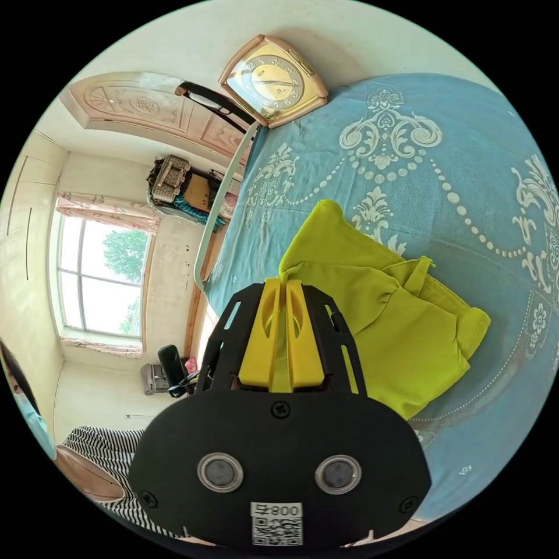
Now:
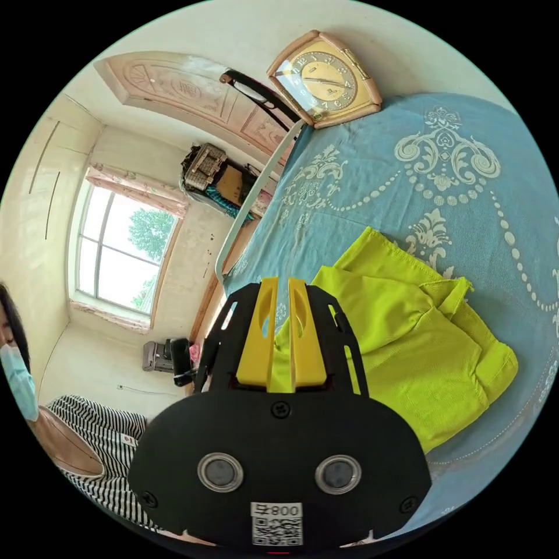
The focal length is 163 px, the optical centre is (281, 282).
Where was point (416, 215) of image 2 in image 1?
[359, 196]
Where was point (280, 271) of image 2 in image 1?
[252, 268]
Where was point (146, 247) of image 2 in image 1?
[124, 269]
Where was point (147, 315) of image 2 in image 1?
[138, 338]
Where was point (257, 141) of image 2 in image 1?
[217, 146]
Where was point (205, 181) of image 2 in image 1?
[172, 193]
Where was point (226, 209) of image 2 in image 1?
[197, 218]
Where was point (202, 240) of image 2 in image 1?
[178, 252]
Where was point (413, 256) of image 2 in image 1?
[361, 233]
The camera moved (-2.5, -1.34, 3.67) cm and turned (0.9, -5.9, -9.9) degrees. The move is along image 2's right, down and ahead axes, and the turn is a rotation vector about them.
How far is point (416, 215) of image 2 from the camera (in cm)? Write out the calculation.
In image 1: (359, 196)
Lens distortion: too large to triangulate
Depth by eye ≈ 18.1 cm
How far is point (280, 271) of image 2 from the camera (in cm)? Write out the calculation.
In image 1: (252, 268)
Lens distortion: small
With the camera's turn undone = (252, 268) rotated by (-0.9, 5.9, 9.9) degrees = (272, 267)
Disparity in x = 272 - 280 = -8 px, too small to triangulate
Depth by eye ≈ 40.5 cm
